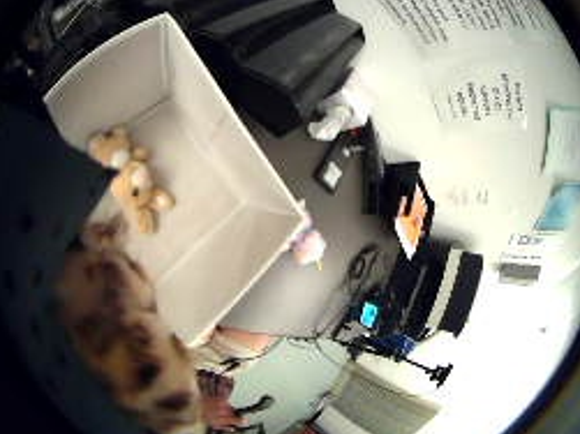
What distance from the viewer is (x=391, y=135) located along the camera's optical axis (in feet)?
1.628

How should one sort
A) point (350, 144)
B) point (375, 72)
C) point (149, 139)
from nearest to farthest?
point (149, 139), point (375, 72), point (350, 144)

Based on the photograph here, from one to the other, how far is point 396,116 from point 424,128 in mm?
97

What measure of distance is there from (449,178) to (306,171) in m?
0.591

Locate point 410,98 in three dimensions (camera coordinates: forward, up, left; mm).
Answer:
(341, 312, -334)

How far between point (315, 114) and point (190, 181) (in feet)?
1.169

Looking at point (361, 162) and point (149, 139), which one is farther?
point (361, 162)

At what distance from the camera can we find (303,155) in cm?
42.3

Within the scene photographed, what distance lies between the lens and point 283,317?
46.5 cm

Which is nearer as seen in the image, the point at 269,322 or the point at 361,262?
the point at 269,322

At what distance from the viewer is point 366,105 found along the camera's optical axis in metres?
0.351

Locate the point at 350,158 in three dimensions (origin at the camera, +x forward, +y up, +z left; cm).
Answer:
(48.1, 17.1, -18.0)

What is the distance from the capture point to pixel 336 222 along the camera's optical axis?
525 mm

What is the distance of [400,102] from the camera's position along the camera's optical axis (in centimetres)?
37.2

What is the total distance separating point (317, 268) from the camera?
0.508 m

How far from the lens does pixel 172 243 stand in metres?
0.270

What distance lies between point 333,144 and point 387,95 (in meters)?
0.220

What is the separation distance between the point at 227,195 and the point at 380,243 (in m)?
0.633

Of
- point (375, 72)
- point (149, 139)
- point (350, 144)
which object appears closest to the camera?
point (149, 139)

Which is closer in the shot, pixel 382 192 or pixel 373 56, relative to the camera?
pixel 373 56

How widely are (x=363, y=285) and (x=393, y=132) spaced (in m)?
0.576

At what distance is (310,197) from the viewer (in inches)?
17.95

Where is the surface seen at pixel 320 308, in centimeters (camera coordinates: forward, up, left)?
(53.9, -29.9, -9.5)
